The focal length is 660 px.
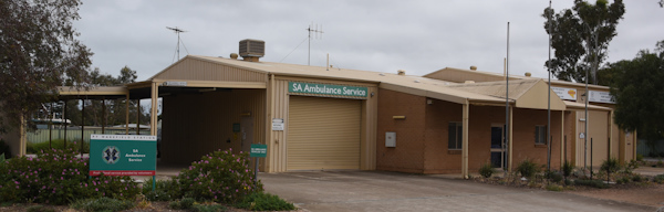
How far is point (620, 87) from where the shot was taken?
22766 mm

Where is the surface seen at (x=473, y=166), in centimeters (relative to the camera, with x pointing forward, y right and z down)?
(2275, 487, 208)

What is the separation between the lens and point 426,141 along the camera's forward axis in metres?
20.9

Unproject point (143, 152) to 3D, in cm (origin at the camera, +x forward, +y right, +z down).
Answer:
(1164, -334, 83)

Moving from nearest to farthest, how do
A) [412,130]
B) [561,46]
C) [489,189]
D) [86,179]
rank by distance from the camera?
[86,179]
[489,189]
[412,130]
[561,46]

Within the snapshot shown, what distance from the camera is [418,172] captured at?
21.0 meters

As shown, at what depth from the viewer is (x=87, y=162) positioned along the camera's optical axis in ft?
37.8

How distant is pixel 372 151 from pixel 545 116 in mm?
7489

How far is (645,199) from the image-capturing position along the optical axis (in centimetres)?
1628

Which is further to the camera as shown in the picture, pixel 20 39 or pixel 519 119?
pixel 519 119

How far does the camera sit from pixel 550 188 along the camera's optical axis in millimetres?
17156

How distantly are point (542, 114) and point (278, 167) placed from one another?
1105 cm

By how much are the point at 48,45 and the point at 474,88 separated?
14.4 metres

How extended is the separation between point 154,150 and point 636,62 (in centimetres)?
1634

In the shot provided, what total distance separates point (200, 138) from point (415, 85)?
8.13 meters

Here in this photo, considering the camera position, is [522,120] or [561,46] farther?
[561,46]

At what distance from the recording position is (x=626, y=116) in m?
23.0

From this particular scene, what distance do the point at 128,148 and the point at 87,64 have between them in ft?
14.3

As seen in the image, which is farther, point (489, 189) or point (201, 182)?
point (489, 189)

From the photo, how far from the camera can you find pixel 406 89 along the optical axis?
21500mm

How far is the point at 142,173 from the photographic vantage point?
11.6 meters

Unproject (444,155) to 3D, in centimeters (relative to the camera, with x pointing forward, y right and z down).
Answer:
(2158, 368, 161)

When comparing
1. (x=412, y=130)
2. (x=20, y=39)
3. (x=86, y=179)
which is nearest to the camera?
(x=86, y=179)
